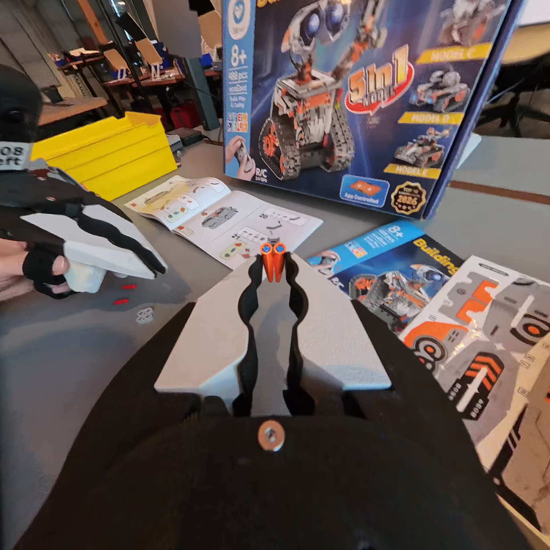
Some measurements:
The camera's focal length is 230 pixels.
Judging by eye, the open instruction booklet at (226,217) is 33.6 centimeters from the camera.
Judging by eye, the upright blue kit box at (365,98) is 23.0 centimeters from the camera.
Judging by eye, pixel (140,150) is 46.2 centimeters from the camera.
Judging by eye, the closed blue booklet at (383,268) is 22.6 centimeters from the camera.
Judging by eye, the yellow bin at (113,151) is 43.1 centimeters from the camera.
Judging by eye, the grey table at (74,357) is 22.5 centimeters from the camera.
From where the picture was taken, the sticker sheet at (487,327) is about 17.2 centimeters away.
